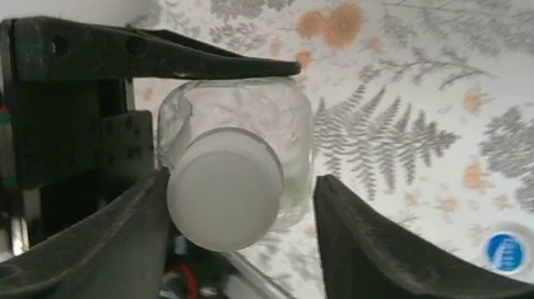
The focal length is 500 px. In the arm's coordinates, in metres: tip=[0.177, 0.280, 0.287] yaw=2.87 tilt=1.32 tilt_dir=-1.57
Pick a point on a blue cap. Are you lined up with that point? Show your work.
Blue cap: at (509, 250)
Going straight down, the gripper lands at: (241, 181)
Gap right in the image ≈ -0.016 m, after correcting for the viewing angle (in raw pixels, the point is right of the landing spot)
Gap up in the image ≈ -0.006 m
Image right, in the arm's axes = (cos(yaw), sin(yaw)) = (cos(2.87), sin(2.87)) = (-0.963, 0.268)
Image up, in the arm's axes = (-sin(yaw), cos(yaw)) = (-0.268, -0.963)
Move = gap right · image right + gap up · image up = -0.016 · (-0.963, 0.268) + (-0.006) · (-0.268, -0.963) = (0.017, 0.001) m
Goal = tip + move = (0.177, 0.280) + (0.017, 0.001) = (0.194, 0.281) m
Distance to move = √(0.017² + 0.001²) = 0.017 m
Lined up (within 0.02 m)? 0.017 < 0.02, so yes
